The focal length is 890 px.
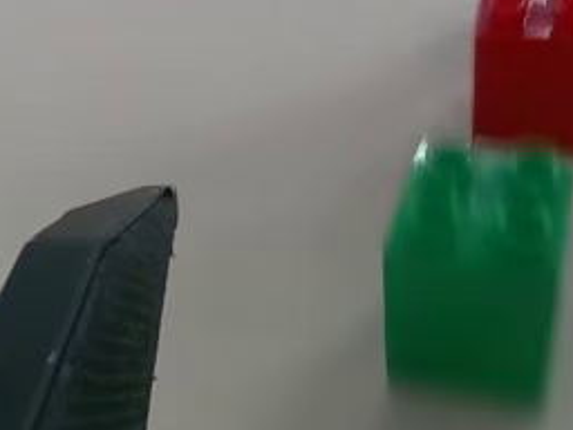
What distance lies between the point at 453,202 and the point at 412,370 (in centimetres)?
3.8

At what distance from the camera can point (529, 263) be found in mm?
153

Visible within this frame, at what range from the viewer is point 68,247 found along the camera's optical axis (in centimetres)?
7.8

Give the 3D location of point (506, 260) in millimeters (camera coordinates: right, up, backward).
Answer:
(39, -8, -155)

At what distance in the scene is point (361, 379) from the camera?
185mm

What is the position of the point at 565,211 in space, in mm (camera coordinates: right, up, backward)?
(52, 1, -162)

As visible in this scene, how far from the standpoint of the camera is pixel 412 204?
170 mm

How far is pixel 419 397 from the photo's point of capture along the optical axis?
18.0 cm

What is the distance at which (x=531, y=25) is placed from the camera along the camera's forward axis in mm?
216

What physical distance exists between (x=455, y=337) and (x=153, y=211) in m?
0.095

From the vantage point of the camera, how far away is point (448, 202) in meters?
0.169

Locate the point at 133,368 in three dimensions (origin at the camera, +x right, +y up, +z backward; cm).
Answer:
(-1.4, -1.4, -8.2)

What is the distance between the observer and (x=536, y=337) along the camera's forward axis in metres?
0.162

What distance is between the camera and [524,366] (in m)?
0.168
